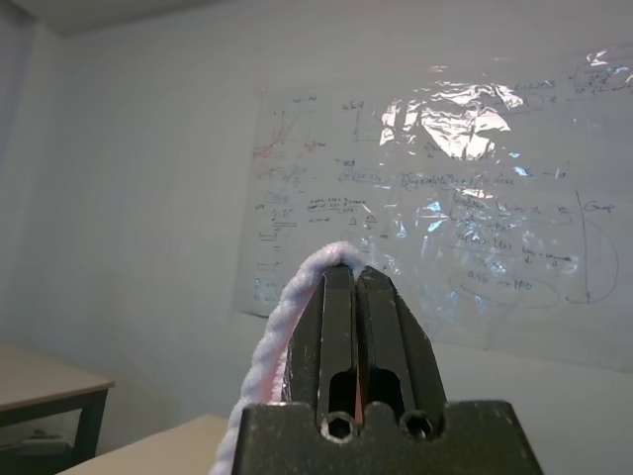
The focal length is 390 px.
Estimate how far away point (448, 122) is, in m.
1.158
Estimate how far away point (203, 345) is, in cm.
143.7
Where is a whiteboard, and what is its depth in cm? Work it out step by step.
Position in the image: (478, 185)
Edge pixels: (434, 67), (434, 338)
Span in pixels = 338 - 67 = 271 px
Real span ≈ 81.6 cm
Depth = focal length × real span / span in pixels = 390 × 81.6 / 271 = 117.4 cm
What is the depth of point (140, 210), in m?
1.650
